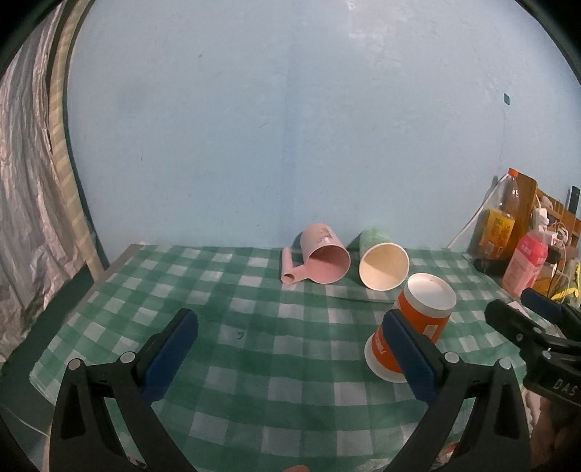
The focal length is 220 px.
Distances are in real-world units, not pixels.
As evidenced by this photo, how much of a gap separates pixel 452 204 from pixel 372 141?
259mm

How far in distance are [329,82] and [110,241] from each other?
0.602m

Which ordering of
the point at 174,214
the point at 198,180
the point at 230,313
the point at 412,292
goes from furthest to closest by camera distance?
1. the point at 174,214
2. the point at 198,180
3. the point at 230,313
4. the point at 412,292

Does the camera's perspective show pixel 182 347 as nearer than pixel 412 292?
Yes

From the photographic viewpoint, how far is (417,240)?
46.4 cm

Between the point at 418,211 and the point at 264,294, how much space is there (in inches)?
14.46

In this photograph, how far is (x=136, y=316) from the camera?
0.839ft

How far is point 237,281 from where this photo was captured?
353 mm

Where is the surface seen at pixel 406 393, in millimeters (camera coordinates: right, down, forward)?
(131, 167, 184)

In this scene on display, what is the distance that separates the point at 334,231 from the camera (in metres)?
0.446

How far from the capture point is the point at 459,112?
31.2cm

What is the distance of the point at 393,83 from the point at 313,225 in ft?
1.057

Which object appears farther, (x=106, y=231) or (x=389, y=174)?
(x=106, y=231)

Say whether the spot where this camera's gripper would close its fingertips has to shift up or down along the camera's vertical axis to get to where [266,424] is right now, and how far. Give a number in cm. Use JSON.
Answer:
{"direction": "down", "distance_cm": 13.5}

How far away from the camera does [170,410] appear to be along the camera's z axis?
15.4cm

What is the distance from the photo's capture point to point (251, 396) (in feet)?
0.612

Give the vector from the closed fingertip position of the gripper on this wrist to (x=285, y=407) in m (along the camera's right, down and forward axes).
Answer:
(-0.003, 0.126, 0.047)

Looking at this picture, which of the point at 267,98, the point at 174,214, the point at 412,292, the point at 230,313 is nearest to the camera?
the point at 412,292

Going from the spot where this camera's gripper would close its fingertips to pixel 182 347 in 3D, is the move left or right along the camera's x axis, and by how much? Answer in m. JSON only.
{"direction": "left", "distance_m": 0.046}

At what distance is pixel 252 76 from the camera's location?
0.298 meters

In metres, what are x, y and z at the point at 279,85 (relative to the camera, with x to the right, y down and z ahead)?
(-0.017, -0.271, 0.309)

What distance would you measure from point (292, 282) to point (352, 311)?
107mm

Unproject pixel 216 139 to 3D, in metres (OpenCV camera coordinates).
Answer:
(-0.129, -0.188, 0.350)

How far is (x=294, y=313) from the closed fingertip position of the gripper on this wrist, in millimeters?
179

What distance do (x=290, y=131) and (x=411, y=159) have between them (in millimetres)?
245

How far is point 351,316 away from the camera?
0.297 m

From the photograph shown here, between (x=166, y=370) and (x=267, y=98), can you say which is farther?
(x=267, y=98)
